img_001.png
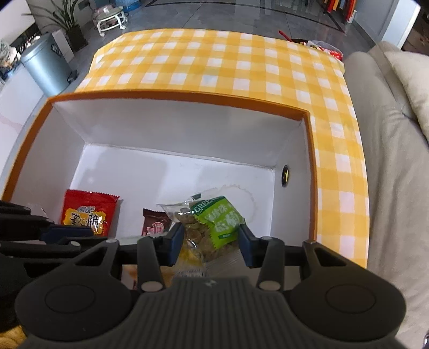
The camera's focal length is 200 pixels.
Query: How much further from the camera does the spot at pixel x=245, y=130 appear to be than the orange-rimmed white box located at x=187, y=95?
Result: Something like 1.2 in.
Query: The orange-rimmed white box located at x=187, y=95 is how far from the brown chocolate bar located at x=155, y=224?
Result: My estimate is 5.5 in.
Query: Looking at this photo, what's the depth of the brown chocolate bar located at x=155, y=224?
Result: I'd estimate 8.6 in.
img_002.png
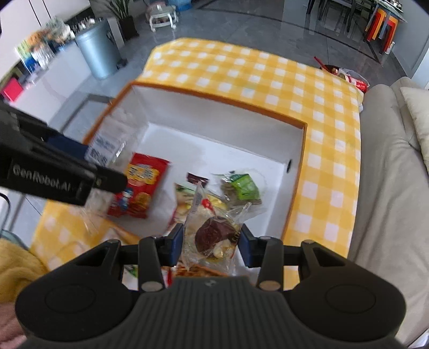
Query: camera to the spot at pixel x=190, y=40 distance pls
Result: 21.3 in from the camera.
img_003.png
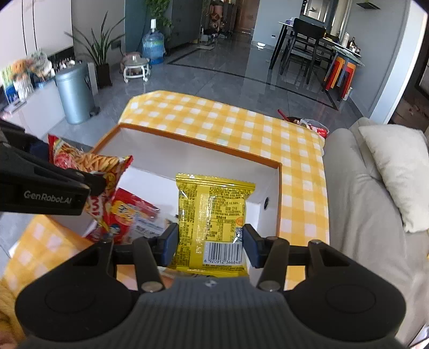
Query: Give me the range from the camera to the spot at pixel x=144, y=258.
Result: The camera is 2.9 in from the spot at pixel x=144, y=258.
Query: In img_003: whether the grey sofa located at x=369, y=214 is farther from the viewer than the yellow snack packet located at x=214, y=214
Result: yes
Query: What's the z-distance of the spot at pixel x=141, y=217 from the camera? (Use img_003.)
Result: I'd say 11.9 in.
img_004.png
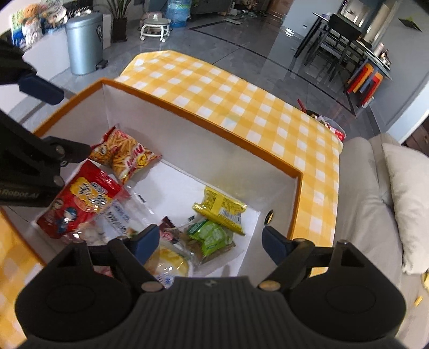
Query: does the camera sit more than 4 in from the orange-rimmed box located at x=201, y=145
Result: yes
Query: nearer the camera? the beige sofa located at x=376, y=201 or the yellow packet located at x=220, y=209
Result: Should be the yellow packet.
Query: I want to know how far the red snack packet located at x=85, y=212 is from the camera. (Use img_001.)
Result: I'd say 8.3 in.
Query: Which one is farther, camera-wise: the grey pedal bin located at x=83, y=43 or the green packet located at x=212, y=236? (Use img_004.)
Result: The grey pedal bin is farther.
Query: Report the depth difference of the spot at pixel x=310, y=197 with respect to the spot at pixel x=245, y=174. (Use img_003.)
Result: 3.0 in farther.
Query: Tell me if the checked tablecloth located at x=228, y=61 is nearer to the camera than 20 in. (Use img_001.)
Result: yes
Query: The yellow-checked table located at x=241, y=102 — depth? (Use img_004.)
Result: 17.8 in, roughly.
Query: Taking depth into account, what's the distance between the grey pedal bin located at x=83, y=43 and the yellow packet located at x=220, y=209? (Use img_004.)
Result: Roughly 50.8 in in a straight line.
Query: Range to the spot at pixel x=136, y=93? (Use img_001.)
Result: It's about 6.5 in away.
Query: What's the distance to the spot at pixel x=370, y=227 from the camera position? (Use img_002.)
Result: I'd estimate 15.0 in.
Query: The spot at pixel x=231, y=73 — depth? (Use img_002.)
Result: Around 17.9 in.
